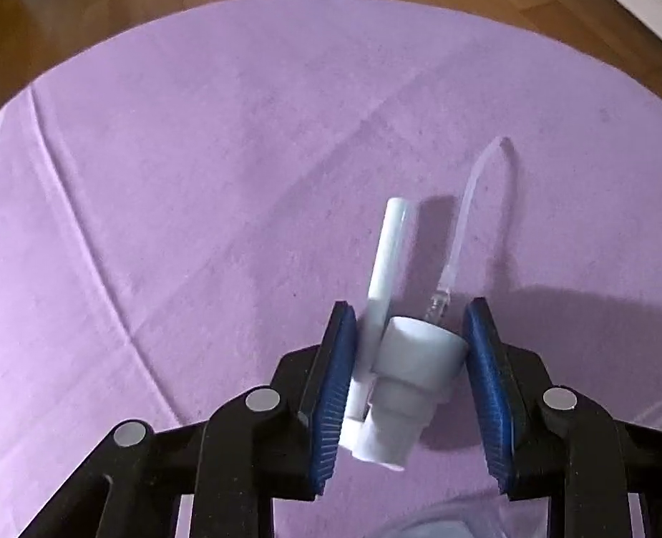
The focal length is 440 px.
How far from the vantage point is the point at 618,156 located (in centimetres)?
12.4

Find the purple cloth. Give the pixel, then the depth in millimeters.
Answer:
(149, 199), 157 millimeters

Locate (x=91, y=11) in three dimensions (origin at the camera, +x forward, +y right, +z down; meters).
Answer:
(1.221, -0.901, -0.861)

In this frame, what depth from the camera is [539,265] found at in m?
0.122

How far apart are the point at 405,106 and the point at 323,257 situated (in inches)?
2.37

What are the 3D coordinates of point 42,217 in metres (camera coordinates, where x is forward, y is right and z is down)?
(0.167, -0.130, -0.018)

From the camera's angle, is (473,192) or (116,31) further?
(116,31)

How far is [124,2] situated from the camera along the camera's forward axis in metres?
1.184

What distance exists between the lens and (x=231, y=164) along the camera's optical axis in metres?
0.153

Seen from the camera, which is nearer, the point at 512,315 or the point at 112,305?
the point at 512,315

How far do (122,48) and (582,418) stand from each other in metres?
0.237

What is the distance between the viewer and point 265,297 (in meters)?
0.137

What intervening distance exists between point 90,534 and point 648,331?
147 millimetres

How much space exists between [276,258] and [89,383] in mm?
85

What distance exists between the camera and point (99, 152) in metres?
0.170

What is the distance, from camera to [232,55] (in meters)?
0.169

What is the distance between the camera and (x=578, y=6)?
2.744ft

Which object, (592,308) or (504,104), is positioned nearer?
(592,308)
